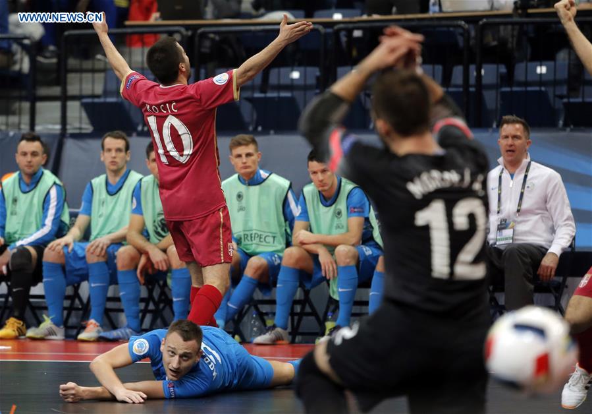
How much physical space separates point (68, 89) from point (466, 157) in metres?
19.4

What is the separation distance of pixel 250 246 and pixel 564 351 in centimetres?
1217

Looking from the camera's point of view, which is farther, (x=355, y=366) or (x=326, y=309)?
(x=326, y=309)

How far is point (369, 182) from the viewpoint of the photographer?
6066 mm

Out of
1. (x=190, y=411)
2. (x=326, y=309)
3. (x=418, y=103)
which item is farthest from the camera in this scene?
(x=326, y=309)

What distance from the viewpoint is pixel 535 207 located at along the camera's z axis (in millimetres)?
15531

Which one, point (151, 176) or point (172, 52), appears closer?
point (172, 52)

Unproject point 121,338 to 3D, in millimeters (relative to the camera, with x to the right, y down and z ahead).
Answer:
(-1581, 1190, 17172)

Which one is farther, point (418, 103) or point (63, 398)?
point (63, 398)

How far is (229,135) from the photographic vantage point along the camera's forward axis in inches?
791

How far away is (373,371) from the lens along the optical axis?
5.90 m

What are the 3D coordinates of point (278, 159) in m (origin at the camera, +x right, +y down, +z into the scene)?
(-0.18, -0.50, 19.75)

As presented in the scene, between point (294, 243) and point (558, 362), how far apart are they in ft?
38.2

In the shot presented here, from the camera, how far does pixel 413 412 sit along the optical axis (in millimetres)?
6020

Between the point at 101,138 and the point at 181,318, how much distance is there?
4312 mm

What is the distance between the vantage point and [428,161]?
5.98 meters

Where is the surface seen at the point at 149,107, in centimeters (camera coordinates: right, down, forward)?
(-90, -61, 1164)

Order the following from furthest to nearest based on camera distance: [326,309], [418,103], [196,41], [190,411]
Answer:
[196,41] > [326,309] > [190,411] > [418,103]

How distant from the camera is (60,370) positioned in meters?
13.2

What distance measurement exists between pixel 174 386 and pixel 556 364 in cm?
555

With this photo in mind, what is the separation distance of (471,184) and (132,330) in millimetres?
11588

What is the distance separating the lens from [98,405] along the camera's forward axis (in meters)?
10.3

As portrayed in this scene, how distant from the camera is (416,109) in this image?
19.4 ft
